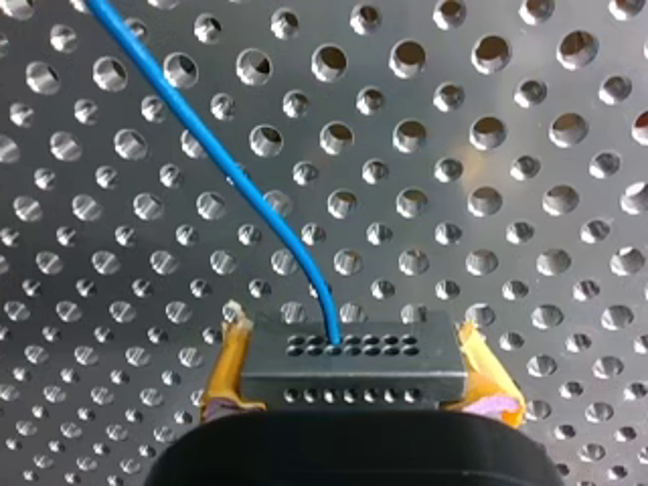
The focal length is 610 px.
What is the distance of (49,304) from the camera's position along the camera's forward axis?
0.215 m

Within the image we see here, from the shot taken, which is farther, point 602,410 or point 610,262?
point 602,410

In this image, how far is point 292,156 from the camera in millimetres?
172

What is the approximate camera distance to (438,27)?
5.85 inches

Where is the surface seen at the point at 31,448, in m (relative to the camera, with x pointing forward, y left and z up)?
(0.260, 0.123, -0.087)

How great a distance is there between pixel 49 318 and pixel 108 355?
24 millimetres

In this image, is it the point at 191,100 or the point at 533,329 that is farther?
the point at 533,329

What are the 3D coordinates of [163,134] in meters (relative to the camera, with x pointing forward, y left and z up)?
(0.175, 0.045, 0.031)

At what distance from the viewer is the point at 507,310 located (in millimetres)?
188

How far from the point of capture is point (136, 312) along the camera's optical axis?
21.2cm

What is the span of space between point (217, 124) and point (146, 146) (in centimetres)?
2.4

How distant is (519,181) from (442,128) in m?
0.026

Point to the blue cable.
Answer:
(252, 195)

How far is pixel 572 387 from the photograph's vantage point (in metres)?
0.202

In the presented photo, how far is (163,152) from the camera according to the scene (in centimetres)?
17.8

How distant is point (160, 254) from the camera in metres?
0.199

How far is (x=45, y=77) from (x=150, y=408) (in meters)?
0.126

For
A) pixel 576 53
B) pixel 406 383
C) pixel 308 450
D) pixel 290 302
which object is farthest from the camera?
pixel 290 302

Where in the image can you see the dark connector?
[353, 355]
